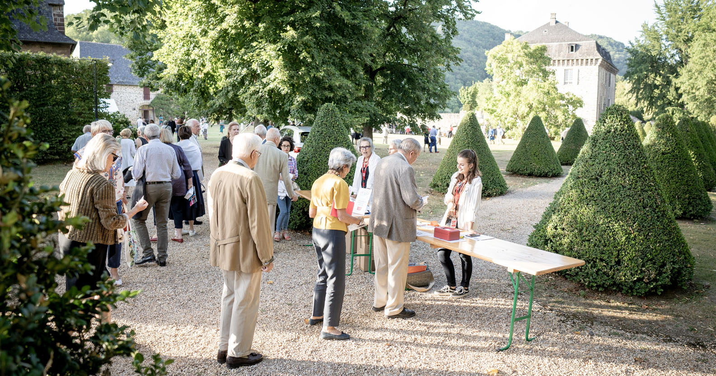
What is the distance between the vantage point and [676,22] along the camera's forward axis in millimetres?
39719

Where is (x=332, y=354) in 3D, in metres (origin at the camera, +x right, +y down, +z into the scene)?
(-0.24, 1.54, 4.36)

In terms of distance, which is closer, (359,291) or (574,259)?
(574,259)

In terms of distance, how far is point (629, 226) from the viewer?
5766 millimetres

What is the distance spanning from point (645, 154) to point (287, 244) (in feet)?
18.0

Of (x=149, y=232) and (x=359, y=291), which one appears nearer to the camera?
(x=359, y=291)

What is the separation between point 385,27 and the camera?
18406mm

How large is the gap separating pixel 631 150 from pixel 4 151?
640 centimetres

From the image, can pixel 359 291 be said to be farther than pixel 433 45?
No

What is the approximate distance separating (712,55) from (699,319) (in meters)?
32.6

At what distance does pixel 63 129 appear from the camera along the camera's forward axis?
17.7 m

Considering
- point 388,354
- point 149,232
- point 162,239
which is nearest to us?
point 388,354

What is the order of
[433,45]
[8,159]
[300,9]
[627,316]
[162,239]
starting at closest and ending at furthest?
[8,159] < [627,316] < [162,239] < [300,9] < [433,45]

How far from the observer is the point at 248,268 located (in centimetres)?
383

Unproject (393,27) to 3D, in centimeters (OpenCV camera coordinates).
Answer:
(141, -645, 1898)

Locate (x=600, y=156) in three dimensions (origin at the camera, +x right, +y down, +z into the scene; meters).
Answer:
(3.13, -0.41, 6.11)

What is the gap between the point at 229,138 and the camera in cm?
958

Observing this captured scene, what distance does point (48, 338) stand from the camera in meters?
1.50

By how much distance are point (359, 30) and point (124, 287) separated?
1214 centimetres

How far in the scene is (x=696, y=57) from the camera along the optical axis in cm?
3139

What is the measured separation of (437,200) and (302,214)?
5.32m

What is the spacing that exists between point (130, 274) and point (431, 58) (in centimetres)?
1567

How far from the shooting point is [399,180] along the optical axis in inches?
189
